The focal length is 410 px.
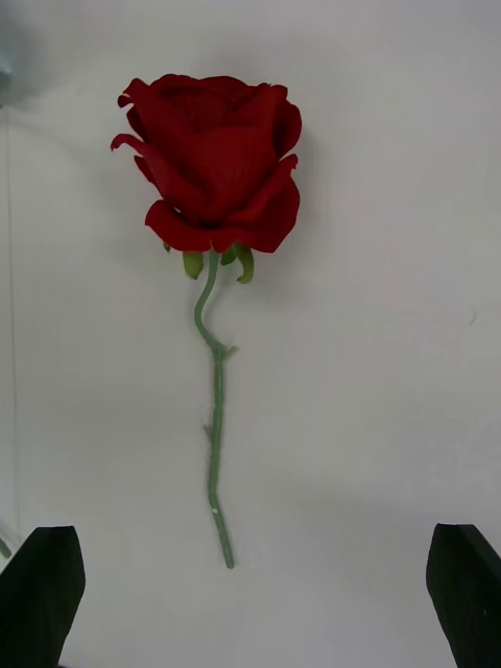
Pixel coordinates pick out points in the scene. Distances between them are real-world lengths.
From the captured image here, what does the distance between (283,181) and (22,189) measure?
166 millimetres

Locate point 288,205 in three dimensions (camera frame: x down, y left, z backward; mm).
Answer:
(-58, -19, -183)

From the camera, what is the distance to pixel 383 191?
0.687 ft

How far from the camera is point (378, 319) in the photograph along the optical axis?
0.751 feet

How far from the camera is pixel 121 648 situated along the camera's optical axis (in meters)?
0.348

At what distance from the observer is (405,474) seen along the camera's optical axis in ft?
0.833

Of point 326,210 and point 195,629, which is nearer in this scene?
point 326,210

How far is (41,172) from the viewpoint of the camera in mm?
238

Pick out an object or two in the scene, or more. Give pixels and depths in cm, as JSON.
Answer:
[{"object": "rose", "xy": [213, 161], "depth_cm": 16.1}]

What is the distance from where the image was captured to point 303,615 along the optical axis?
0.302 meters

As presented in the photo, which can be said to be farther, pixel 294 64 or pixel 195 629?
pixel 195 629

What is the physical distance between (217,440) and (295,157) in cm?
17.8

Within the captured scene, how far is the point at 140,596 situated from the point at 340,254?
1.001 ft

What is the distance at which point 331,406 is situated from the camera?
0.249m

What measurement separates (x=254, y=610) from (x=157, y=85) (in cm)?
34.4

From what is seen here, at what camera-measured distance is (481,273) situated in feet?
0.698

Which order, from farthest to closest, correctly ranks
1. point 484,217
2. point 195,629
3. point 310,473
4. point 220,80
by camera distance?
point 195,629 > point 310,473 > point 484,217 > point 220,80

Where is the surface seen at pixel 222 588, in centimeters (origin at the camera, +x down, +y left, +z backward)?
(19.1, 1.7, -30.7)
